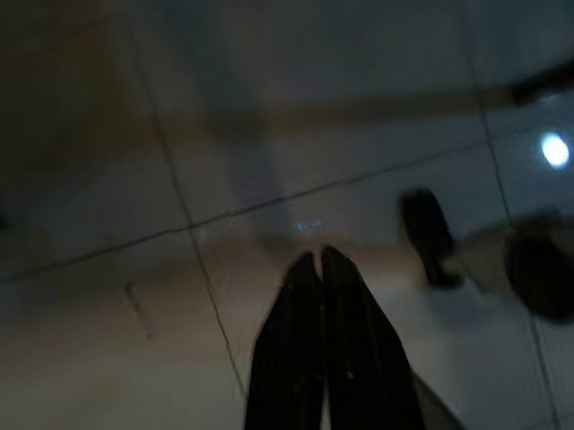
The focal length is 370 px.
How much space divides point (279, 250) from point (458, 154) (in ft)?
1.249

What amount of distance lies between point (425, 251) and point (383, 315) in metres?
0.624

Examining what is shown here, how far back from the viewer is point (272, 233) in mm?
656

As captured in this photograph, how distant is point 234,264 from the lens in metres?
0.655

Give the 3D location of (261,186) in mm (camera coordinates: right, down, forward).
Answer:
(-56, -47, 649)

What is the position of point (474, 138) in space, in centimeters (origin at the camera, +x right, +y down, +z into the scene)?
(34.4, -14.1, 67.9)

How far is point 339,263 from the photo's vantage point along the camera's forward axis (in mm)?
97

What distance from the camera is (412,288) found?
681 mm

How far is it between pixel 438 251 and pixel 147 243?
0.523m

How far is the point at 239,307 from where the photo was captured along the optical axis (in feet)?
2.168

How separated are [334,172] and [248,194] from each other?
16.1cm

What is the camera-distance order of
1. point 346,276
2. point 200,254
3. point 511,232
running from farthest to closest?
point 200,254 > point 511,232 > point 346,276

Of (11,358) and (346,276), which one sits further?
(11,358)

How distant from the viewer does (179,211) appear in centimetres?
64.3

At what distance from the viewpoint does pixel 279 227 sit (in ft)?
2.153

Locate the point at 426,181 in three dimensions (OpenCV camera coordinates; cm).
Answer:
(25.0, -5.9, 67.2)

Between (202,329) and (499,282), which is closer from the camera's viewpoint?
(499,282)

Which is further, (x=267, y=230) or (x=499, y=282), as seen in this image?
(x=267, y=230)

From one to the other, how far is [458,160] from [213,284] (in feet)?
1.672

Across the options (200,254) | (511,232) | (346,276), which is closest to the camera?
(346,276)

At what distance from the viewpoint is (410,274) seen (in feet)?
2.229

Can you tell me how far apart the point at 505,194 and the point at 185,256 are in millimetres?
613

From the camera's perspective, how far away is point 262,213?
0.652m
